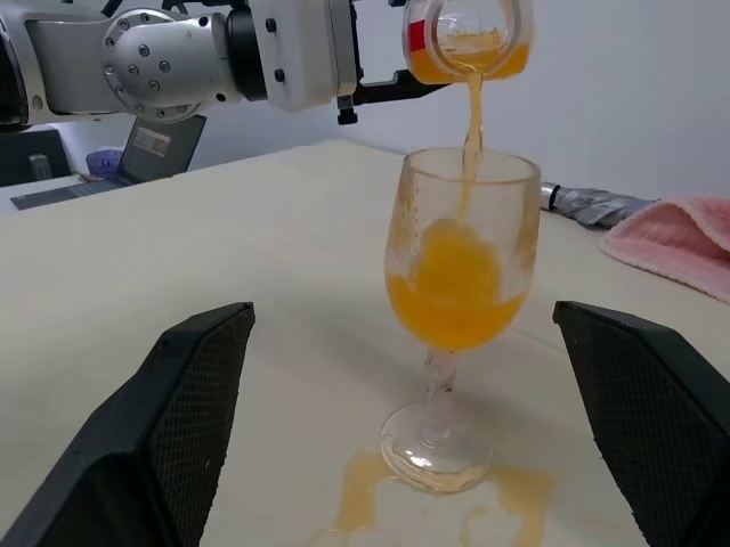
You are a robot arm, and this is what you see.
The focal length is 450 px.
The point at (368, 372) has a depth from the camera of 0.33 m.
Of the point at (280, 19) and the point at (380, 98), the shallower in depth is the point at (280, 19).
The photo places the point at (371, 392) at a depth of 0.32 m.
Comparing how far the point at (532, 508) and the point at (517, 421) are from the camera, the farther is the point at (517, 421).
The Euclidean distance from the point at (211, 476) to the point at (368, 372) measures 0.26 m.
